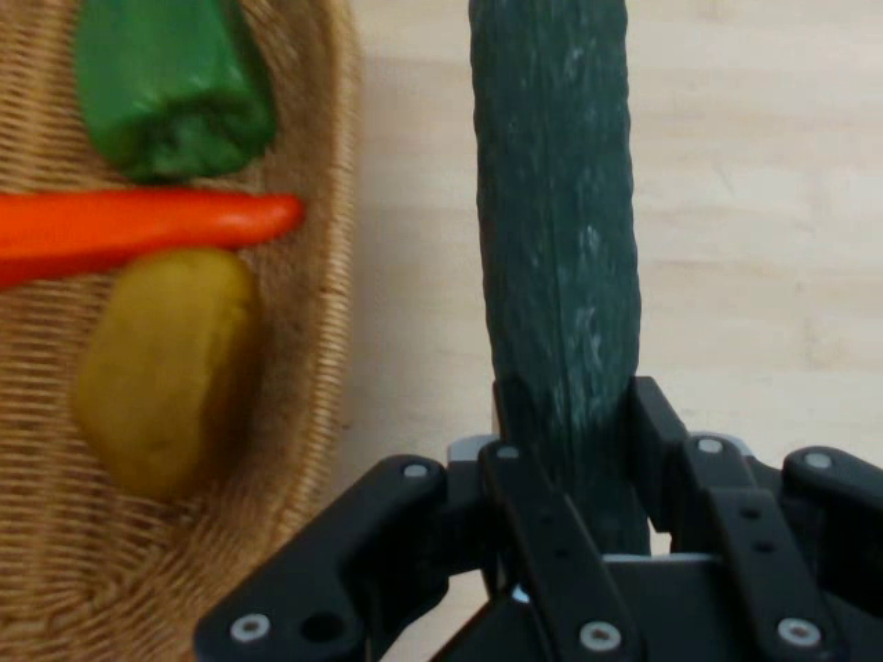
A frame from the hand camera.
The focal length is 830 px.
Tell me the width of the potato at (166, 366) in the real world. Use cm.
5.9 cm

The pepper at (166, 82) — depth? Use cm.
It's about 30.0 cm away.

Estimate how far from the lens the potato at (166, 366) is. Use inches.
I'd say 11.1 in.

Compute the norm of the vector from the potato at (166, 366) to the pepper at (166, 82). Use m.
Straight line: 0.102 m.

